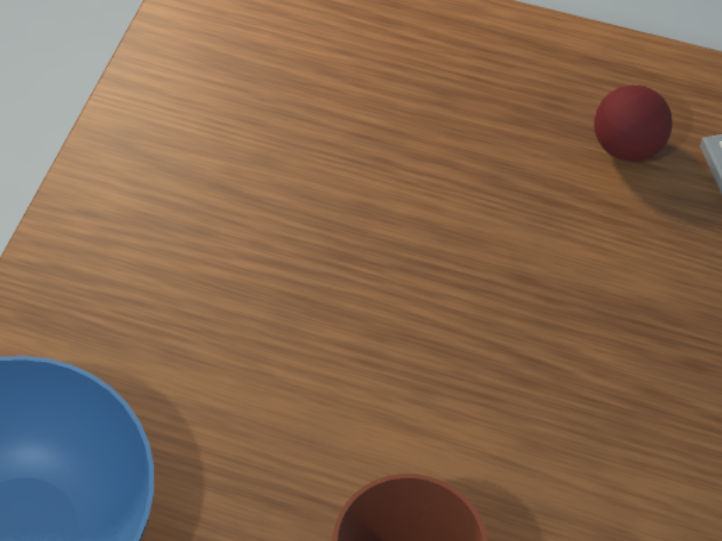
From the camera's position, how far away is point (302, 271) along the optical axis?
113.6cm

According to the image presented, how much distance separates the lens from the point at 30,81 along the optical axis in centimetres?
232.2

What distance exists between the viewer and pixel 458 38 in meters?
1.262

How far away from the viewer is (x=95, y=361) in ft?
3.583

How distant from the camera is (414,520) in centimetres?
98.9

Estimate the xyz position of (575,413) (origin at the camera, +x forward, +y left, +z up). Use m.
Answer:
(1.077, -0.145, -0.096)

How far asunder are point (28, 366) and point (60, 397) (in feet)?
0.100

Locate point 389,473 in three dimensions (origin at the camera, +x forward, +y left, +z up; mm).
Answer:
(1049, -19, -134)

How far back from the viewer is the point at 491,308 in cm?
112.2

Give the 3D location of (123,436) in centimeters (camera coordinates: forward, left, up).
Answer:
(101.2, 15.2, -10.6)

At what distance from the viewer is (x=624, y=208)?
3.846 ft

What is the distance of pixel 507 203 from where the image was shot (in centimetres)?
117.3

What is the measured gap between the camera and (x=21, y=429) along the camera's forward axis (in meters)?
1.041
